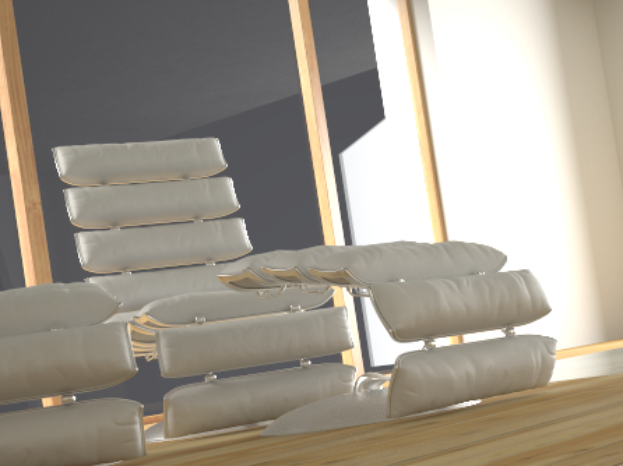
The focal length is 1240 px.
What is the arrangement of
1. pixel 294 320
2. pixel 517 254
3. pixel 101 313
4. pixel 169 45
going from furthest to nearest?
pixel 517 254
pixel 169 45
pixel 294 320
pixel 101 313

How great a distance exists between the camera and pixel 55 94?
5.26m

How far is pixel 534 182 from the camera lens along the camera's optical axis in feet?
25.6

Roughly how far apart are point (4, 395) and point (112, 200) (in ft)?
5.08

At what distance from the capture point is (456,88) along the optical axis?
7308 millimetres

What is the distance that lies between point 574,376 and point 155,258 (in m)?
1.37

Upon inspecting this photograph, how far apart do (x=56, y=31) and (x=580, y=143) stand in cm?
419

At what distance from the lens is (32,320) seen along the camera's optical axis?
2.63 meters

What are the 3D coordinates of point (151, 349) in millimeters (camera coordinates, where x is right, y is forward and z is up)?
(-466, 3643, -343)

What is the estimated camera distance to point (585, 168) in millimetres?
8361

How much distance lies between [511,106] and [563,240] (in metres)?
0.94

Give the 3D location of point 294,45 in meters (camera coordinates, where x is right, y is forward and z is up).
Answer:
(-0.09, 6.49, 0.97)

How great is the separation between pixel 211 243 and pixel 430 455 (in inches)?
93.9

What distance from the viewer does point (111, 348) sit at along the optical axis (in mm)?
2543

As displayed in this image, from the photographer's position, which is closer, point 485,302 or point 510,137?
point 485,302

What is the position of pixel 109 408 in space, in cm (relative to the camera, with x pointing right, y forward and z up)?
(-41, 254, -36)

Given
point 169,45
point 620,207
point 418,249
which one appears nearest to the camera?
point 418,249

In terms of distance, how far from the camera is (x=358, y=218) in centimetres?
664

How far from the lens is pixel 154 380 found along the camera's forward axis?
5365 mm

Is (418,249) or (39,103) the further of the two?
(39,103)

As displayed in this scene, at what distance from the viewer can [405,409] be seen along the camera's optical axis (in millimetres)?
2579

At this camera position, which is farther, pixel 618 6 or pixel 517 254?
pixel 618 6

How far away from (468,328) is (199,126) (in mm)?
3296
